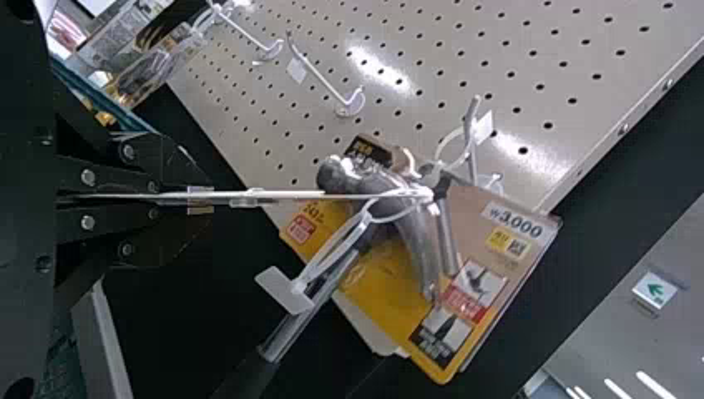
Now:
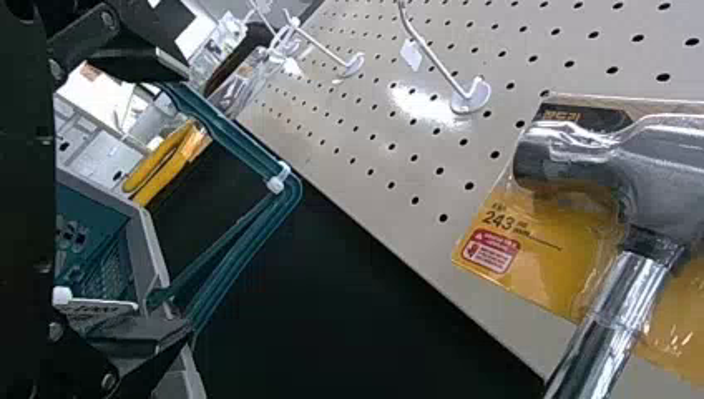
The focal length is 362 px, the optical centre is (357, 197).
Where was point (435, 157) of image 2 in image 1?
[315, 149]
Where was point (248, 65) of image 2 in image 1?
[171, 40]
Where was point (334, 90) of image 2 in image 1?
[253, 71]
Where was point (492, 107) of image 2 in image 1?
[362, 115]
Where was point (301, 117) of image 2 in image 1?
[221, 90]
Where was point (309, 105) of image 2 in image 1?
[230, 80]
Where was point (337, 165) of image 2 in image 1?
[244, 142]
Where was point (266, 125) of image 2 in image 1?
[191, 91]
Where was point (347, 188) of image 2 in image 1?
[248, 163]
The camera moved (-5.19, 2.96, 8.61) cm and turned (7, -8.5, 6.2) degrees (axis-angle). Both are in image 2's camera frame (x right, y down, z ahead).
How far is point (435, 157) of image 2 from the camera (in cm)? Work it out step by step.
Match in image 1: (315, 149)
Lens distortion: small
Corrected for the turn = (315, 149) rotated by (-7, 8.5, -6.2) degrees = (366, 196)
Disparity in x = 366 − 435 = -69 px
Pixels from centre = 366 − 357 = 9 px
Depth = (focal length × move right − pixels from centre × move ahead) / disparity = (362 × (-5.19) − 9 × 8.61) / (-69) = (-1878.78 − 77.49) / (-69) = -1956.27 / (-69) = 28.4 cm
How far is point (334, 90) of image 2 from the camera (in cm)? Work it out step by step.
Match in image 1: (253, 71)
Lens distortion: small
Corrected for the turn = (253, 71) rotated by (-7, 8.5, -6.2) degrees = (302, 130)
Disparity in y = 130 − 90 = 40 px
Pixels from centre = 130 − 197 = -67 px
Depth = (focal length × move down − pixels from centre × move ahead) / disparity = (362 × 2.96 − (-67) × 8.61) / 40 = (1071.52 − (-576.87)) / 40 = 1648.39 / 40 = 41.2 cm
